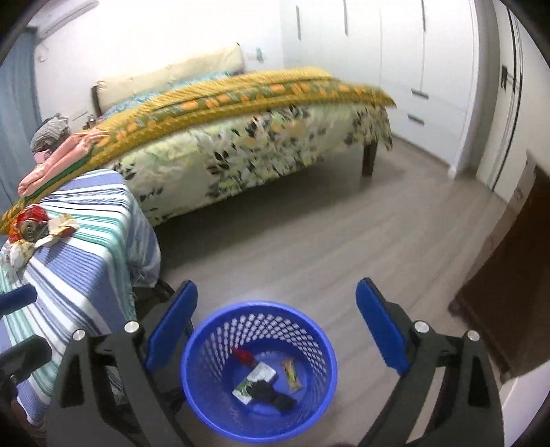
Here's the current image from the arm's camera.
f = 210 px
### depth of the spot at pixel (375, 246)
about 30.0 in

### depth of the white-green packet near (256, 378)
about 16.4 in

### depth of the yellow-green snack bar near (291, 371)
about 17.6 in

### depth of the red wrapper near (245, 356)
about 17.8 in

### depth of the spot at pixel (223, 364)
about 16.3 in

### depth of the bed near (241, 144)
about 24.6 in

